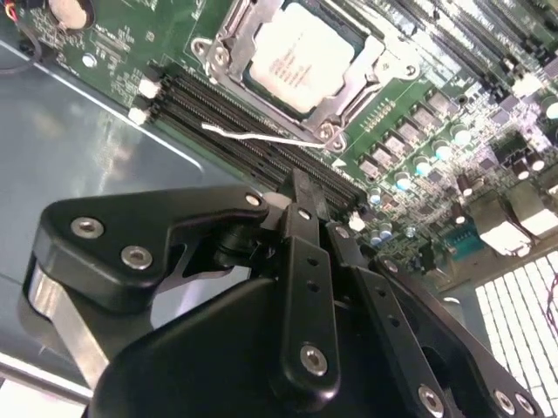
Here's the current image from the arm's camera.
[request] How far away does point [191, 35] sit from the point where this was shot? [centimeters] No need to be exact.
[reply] 18 centimeters
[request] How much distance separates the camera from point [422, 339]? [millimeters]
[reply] 99 millimeters
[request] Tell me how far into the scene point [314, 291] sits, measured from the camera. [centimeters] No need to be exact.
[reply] 8 centimeters
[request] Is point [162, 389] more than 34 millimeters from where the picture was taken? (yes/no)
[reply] Yes
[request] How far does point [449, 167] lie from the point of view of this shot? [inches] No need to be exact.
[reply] 8 inches
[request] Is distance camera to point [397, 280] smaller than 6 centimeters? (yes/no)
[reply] No
